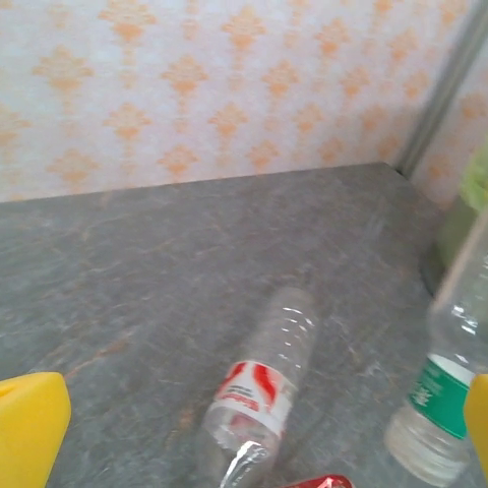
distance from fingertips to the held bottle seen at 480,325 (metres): 0.140
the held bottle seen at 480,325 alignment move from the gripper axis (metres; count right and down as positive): 0.102, 0.045
